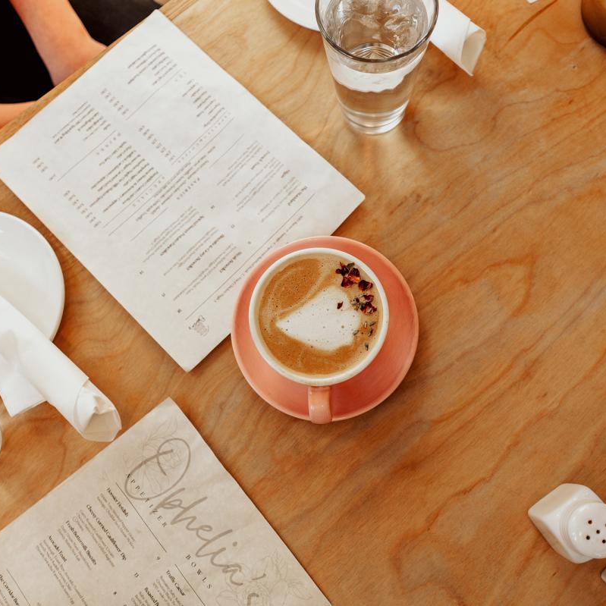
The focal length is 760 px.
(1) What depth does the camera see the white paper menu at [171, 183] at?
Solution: 72.4 centimetres
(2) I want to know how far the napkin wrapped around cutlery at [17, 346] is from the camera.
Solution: 65.4 centimetres
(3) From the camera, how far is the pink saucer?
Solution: 66.2 centimetres
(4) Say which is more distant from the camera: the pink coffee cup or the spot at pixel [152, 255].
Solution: the spot at pixel [152, 255]
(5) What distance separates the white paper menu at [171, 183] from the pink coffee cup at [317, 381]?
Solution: 25.5 centimetres
